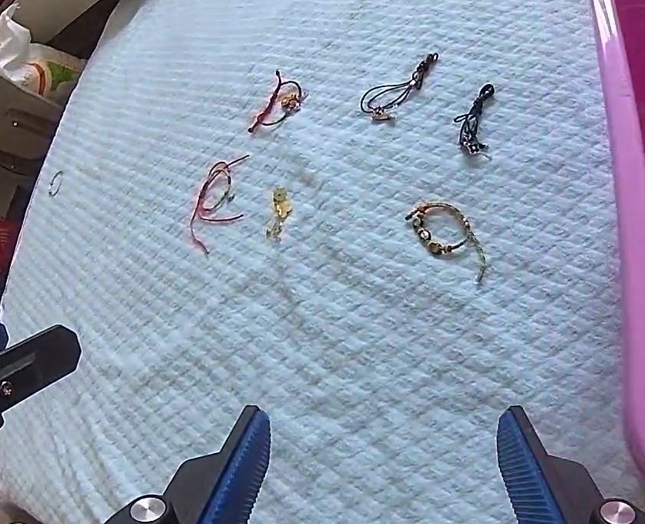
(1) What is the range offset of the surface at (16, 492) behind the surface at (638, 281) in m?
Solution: 0.447 meters
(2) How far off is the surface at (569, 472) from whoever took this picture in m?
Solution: 0.081 meters
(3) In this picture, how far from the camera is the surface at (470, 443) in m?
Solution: 0.336 meters
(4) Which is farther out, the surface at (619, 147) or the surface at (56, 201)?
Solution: the surface at (56, 201)
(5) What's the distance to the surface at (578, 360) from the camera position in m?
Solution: 0.317 meters
